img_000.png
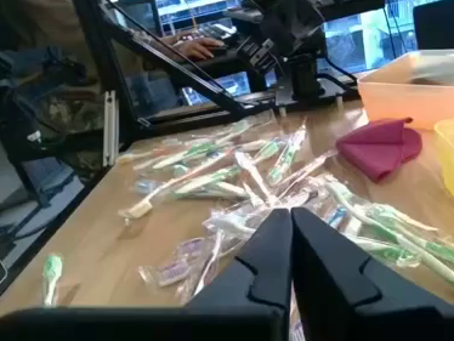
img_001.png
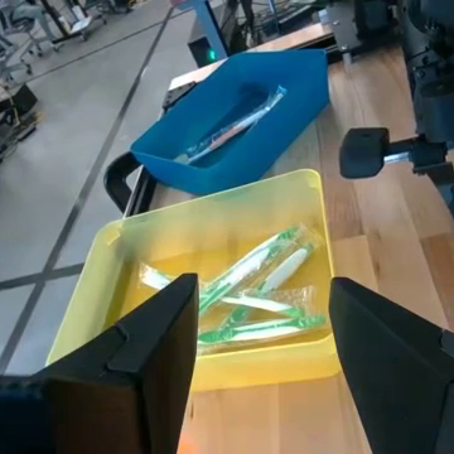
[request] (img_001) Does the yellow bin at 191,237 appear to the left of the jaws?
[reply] yes
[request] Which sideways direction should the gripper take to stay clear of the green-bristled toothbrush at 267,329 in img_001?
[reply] left
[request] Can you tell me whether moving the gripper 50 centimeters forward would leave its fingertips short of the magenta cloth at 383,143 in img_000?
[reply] no
